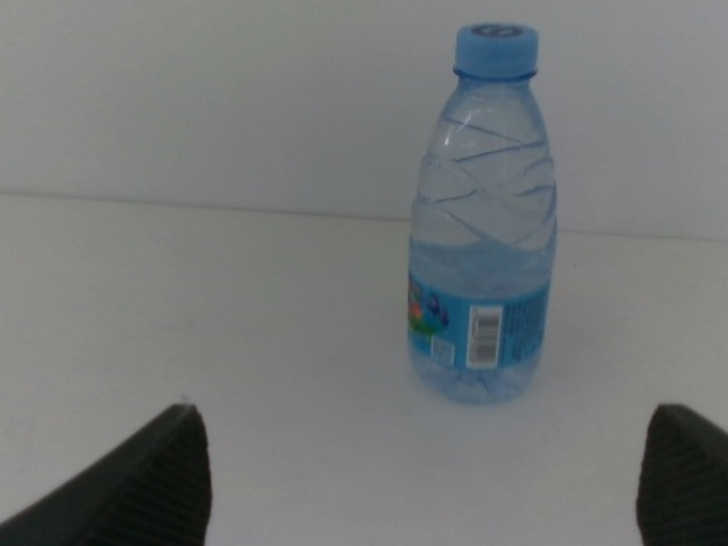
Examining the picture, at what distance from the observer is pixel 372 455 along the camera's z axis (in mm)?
307

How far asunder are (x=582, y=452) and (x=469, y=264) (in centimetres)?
9.6

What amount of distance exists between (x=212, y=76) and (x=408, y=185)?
0.149 metres

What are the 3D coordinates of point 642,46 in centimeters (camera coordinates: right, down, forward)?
(16.4, -13.3, 41.6)

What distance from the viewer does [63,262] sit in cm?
45.3

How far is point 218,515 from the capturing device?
0.279 m

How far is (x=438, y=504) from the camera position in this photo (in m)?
0.284

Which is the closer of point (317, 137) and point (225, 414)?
point (225, 414)

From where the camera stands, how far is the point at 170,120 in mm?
491

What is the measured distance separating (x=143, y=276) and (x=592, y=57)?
0.303 meters

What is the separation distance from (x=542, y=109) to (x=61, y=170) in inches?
13.55

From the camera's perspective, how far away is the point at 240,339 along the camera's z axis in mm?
381

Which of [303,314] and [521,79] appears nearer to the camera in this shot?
[521,79]

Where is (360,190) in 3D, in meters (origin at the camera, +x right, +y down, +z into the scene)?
(-0.003, -0.058, 0.495)

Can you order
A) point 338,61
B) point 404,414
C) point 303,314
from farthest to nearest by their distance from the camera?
point 338,61, point 303,314, point 404,414

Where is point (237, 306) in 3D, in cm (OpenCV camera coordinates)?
(-7.3, 1.9, 40.9)

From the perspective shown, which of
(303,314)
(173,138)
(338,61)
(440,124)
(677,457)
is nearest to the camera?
(677,457)

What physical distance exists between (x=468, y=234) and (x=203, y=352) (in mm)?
158

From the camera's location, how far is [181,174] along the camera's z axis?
0.512 metres

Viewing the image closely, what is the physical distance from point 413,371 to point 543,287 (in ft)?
0.267

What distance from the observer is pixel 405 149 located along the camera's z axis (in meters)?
0.474

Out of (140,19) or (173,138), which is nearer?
(140,19)

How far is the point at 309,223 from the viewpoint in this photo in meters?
0.502
